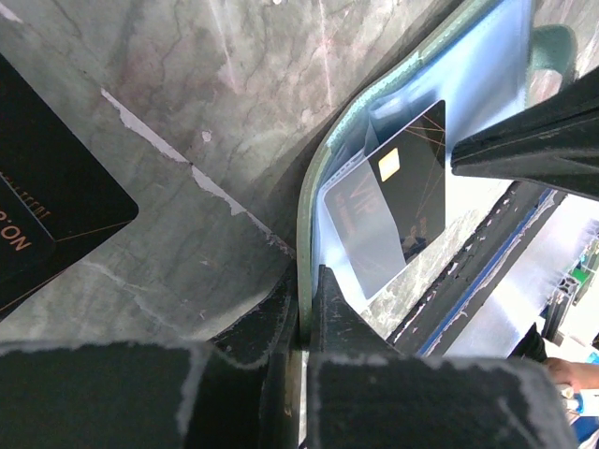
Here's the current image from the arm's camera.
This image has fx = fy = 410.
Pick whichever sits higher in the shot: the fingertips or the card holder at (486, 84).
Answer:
The card holder at (486, 84)
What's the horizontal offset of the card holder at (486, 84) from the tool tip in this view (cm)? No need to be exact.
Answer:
Right 7 centimetres
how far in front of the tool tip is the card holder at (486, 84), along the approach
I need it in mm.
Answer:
~62 millimetres
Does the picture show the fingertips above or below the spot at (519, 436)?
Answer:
Above
